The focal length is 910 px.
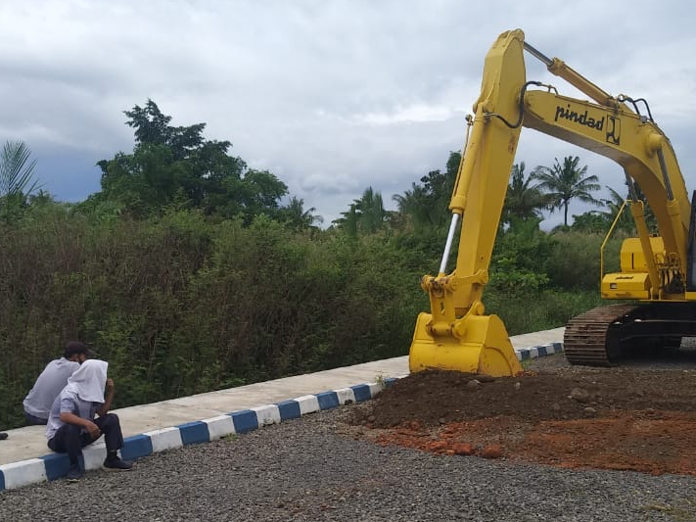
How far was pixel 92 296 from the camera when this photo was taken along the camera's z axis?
40.0ft

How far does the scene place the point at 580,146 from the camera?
41.5 feet

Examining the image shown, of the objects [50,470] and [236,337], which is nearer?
[50,470]

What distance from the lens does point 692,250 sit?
14.2m

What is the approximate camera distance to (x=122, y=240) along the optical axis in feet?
44.8

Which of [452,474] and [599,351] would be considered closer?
[452,474]

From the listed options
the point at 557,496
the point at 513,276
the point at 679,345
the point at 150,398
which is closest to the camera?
the point at 557,496

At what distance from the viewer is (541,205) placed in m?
44.9

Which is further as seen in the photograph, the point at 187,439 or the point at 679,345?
the point at 679,345

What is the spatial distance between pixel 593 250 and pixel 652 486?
83.9 feet

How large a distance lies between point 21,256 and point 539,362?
8277mm

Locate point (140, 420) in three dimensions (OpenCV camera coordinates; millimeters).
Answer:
(-2103, 1617, 9092)

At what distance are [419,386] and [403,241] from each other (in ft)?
47.7

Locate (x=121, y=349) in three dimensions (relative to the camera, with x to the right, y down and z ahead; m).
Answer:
(-2.86, 1.11, 11.40)

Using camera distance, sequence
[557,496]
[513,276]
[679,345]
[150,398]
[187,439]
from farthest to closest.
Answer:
[513,276] → [679,345] → [150,398] → [187,439] → [557,496]

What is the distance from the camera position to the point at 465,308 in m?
10.6

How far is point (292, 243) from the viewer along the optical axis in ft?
49.7

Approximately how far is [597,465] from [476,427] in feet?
5.56

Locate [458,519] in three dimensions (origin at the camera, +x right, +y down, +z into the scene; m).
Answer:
(0.72, 1.68, 5.83)

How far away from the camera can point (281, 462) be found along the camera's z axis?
24.9 ft

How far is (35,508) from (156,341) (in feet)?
20.5

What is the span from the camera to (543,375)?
10.9 meters

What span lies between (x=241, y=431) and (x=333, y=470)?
218cm
